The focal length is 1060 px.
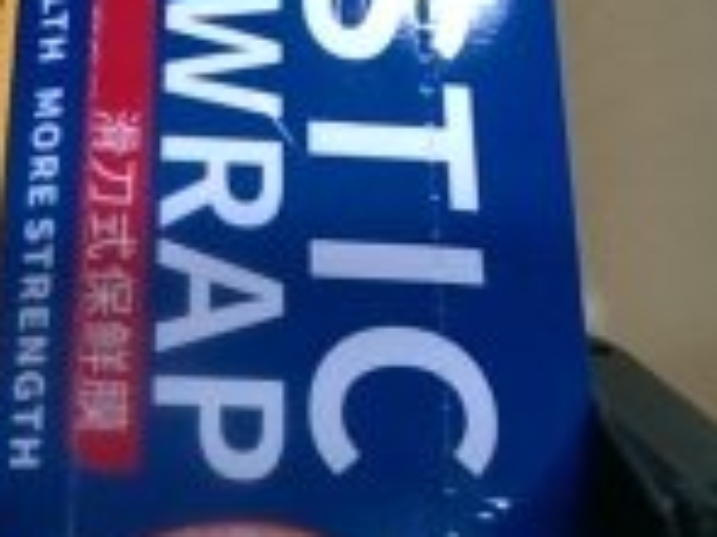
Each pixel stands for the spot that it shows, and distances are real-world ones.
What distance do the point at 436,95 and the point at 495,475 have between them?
1.36 inches

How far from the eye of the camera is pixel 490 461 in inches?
3.51

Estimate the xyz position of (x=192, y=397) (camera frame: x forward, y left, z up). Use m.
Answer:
(0.085, 0.013, -0.010)

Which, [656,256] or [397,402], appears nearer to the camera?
[397,402]

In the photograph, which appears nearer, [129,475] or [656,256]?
[129,475]

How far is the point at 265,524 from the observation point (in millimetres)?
82

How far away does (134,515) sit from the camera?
0.263 feet

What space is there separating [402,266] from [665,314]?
0.086 metres

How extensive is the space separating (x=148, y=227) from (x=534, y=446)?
0.120 feet

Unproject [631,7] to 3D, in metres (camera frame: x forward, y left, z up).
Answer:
(0.184, -0.042, 0.041)

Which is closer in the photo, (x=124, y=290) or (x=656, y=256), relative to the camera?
(x=124, y=290)

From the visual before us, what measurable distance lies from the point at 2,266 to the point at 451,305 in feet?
0.125

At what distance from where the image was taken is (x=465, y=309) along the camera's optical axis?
93mm

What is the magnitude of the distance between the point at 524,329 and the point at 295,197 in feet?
0.073

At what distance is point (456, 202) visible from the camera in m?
0.097

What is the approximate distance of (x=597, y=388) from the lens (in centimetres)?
9.6

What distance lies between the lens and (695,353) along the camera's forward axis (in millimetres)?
159

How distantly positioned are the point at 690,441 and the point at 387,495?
23 millimetres

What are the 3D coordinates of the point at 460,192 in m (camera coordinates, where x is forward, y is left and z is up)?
(0.097, -0.008, 0.006)

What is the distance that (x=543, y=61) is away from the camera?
105mm

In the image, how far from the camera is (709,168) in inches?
6.35
